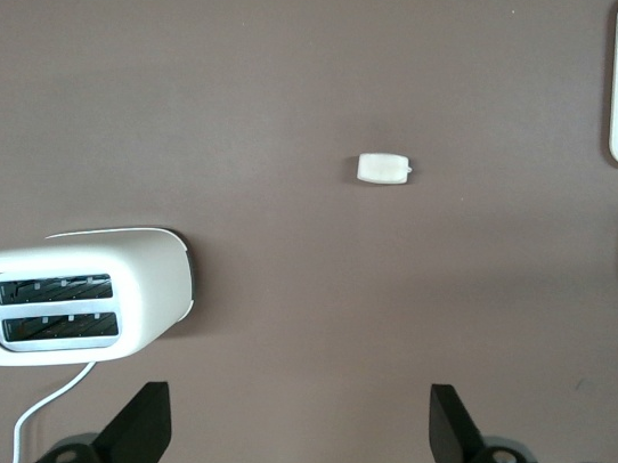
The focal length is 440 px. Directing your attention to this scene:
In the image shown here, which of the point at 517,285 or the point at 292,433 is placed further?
the point at 292,433

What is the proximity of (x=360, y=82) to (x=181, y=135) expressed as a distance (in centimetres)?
24.7

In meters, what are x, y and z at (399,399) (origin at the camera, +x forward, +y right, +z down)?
(0.617, 0.129, 0.240)

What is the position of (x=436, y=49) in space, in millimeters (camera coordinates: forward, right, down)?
(564, 163, -233)

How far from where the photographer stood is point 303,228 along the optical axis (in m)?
0.602

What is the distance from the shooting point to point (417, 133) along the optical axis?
0.577 m

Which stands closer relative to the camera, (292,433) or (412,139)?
(412,139)

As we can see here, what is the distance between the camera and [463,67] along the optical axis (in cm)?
56.3

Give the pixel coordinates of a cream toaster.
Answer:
(68, 307)

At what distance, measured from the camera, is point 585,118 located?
1.828 ft

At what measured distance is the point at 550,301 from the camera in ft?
1.922

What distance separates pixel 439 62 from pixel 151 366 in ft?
1.893

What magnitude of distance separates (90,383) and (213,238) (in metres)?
0.287

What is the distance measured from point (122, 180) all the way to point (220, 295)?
0.206 m

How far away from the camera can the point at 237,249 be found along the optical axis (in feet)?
2.008

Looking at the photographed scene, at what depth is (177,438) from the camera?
65.0 cm

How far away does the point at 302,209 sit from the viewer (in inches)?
23.60
